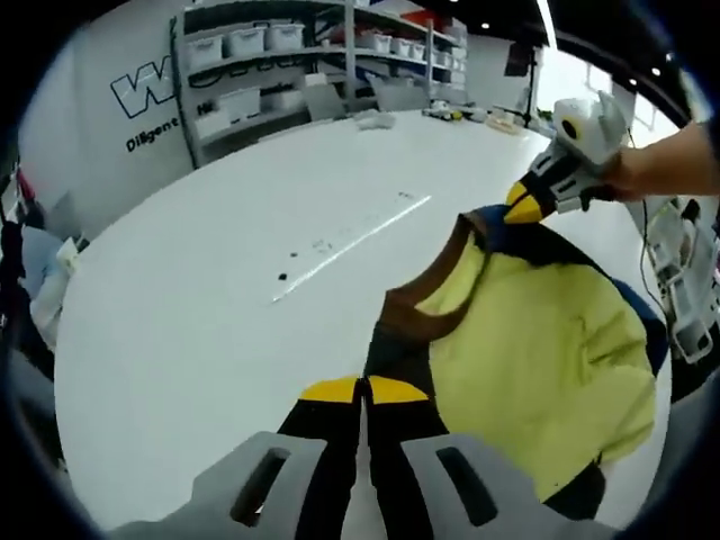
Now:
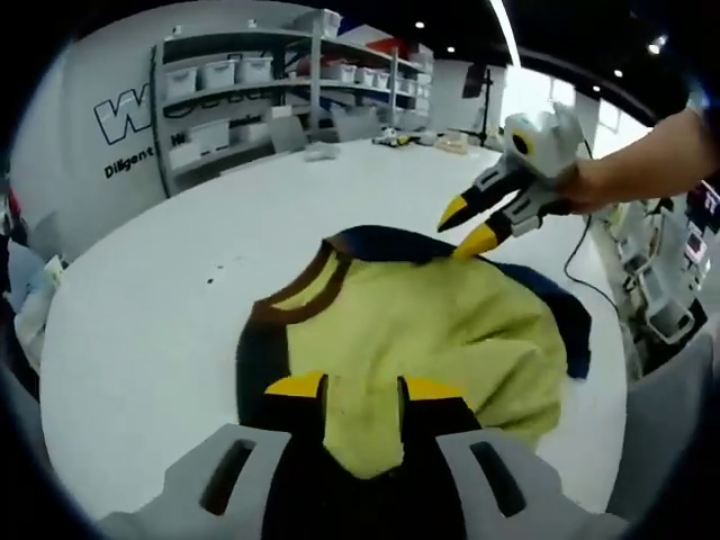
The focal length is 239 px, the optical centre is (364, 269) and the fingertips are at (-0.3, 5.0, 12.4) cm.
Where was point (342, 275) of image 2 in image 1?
[484, 270]
